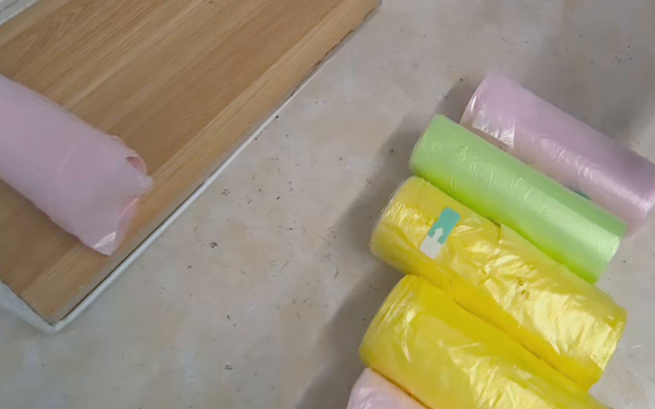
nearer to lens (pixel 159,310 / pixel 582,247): pixel 582,247
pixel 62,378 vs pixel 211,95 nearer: pixel 62,378
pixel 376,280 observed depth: 12 inches
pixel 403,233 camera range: 10 inches
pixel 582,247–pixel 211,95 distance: 10 inches
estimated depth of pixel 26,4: 16 inches
